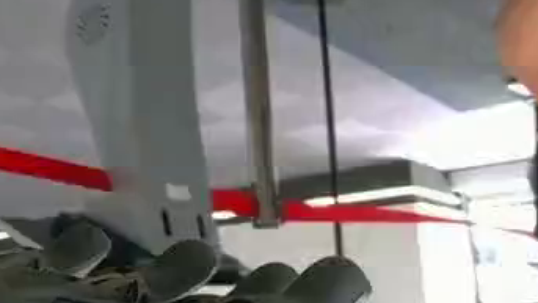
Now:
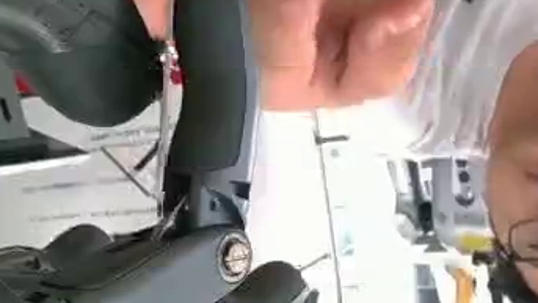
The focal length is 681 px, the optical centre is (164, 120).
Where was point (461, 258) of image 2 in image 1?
out of view
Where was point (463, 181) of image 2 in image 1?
out of view
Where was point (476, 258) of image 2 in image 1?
out of view
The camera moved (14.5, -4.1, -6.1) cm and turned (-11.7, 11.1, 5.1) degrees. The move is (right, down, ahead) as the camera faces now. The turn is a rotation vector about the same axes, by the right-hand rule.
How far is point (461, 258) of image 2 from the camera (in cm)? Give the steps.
In image 1: out of view, so can't triangulate
Depth by eye ≈ 183.3 cm
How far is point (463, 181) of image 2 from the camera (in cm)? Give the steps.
In image 1: out of view, so can't triangulate
Depth by eye ≈ 185.7 cm
